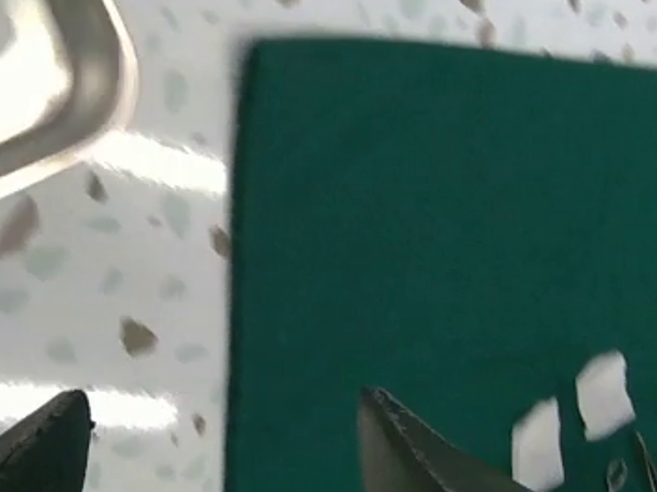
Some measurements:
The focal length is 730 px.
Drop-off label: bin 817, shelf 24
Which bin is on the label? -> Bin 817
Seen from the camera, which is farther off, the point at (69, 84) or the point at (245, 387)? -> The point at (245, 387), by depth.
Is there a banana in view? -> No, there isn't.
How far away does the steel tray at (95, 88) sit from the point where this was shot? -> The depth is 26.5 cm.
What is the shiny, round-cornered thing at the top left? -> It looks like part of a metal tray or dish.
What is the distance between the camera and the point at (201, 266)? -> Close to 33.3 cm.
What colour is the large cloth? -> The cloth is dark green.
distance from camera to the point at (110, 229)? -> Its depth is about 30.2 cm.
